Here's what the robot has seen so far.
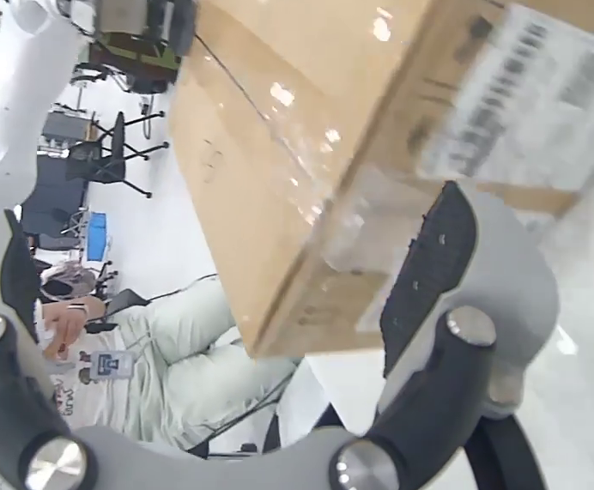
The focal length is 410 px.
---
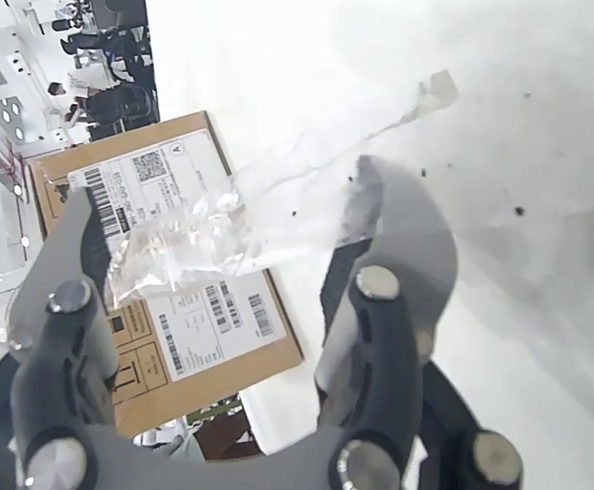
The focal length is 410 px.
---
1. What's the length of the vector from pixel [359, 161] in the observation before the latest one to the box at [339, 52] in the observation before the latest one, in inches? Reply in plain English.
I'd say 2.1 inches.
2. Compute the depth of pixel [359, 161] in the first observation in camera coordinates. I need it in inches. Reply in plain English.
6.9 inches.
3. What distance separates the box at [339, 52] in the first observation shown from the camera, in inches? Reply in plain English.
7.2 inches from the camera.
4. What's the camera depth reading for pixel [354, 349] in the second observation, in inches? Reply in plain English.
It's about 3.3 inches away.
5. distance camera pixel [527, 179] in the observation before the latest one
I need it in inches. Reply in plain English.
About 8.8 inches from the camera.
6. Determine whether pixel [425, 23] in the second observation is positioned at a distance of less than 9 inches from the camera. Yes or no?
yes
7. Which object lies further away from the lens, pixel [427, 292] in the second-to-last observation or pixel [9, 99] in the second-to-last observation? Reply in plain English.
Pixel [9, 99] in the second-to-last observation sits farther back.
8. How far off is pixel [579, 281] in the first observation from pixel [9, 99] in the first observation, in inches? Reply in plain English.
Close to 24.4 inches.
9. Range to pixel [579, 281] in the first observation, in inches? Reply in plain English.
The camera is 10.1 inches from pixel [579, 281] in the first observation.
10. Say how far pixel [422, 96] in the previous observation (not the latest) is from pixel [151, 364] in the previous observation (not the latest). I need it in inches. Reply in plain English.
Close to 41.4 inches.
